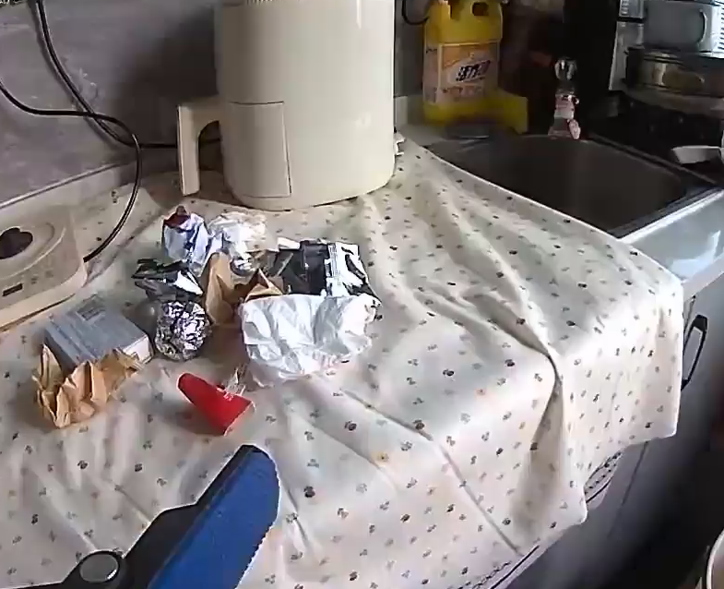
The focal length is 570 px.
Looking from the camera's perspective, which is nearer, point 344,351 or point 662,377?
point 344,351

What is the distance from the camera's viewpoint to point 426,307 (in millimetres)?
478

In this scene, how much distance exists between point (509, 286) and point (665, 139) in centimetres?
49.4

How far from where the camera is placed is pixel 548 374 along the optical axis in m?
0.405

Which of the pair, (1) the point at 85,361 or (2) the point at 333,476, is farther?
(1) the point at 85,361

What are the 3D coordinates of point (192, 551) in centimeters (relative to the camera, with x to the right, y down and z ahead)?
(-3.0, 4.1, 8.3)

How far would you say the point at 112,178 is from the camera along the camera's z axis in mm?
716

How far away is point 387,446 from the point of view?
0.354 meters

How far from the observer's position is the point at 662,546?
1125mm

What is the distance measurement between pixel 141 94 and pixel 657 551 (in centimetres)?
138.9

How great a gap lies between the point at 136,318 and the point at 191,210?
0.209 m

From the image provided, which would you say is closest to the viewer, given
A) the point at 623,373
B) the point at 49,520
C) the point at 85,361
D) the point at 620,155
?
the point at 49,520

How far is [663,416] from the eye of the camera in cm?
51.4

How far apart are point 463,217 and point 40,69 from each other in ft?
1.868

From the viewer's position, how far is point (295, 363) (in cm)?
40.2

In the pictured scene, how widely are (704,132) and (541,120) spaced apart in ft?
0.893

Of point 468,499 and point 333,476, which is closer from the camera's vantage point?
point 333,476

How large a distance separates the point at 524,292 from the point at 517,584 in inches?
16.97

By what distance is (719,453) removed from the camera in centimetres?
95.7

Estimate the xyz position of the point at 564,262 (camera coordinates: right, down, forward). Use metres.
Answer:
(0.193, -0.031, 0.517)

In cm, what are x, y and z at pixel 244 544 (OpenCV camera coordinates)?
(-2.4, 4.6, 9.9)

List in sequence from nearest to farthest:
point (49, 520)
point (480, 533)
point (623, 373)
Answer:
point (49, 520) < point (480, 533) < point (623, 373)

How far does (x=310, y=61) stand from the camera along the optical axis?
0.560m
